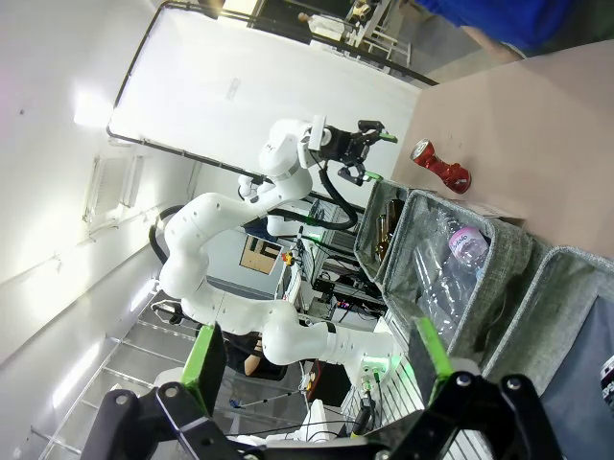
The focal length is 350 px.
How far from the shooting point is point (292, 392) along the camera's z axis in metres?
3.680

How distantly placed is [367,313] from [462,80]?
2022 mm

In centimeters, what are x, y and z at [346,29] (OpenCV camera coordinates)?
(51.5, -280.4, 407.8)

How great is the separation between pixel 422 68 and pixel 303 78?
2069mm

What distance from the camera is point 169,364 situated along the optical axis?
356.1 centimetres

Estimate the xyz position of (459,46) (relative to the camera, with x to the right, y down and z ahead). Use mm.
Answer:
(1303, -1658, 2499)

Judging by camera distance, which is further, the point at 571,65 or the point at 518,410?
the point at 571,65

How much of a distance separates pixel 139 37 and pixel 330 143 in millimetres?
2530

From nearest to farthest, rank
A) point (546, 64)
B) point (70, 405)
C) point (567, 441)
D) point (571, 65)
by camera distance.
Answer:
point (567, 441) → point (571, 65) → point (546, 64) → point (70, 405)

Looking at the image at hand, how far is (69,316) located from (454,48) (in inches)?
160.79

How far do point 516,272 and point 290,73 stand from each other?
73.24 inches

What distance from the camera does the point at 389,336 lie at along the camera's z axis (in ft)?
3.369

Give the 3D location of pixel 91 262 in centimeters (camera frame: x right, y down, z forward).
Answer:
(-185.0, 20.7, 257.1)

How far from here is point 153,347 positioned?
3.711m

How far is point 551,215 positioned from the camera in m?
0.398

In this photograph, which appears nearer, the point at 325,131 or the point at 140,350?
the point at 325,131

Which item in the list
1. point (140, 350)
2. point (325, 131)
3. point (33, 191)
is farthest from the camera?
point (140, 350)

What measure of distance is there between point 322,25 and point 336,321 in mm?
3976

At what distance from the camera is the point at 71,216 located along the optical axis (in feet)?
7.114

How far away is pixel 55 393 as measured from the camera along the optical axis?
7.245 feet

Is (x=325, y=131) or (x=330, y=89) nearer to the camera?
(x=325, y=131)

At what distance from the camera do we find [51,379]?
7.055 feet

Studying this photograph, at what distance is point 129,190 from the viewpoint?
10.051 ft
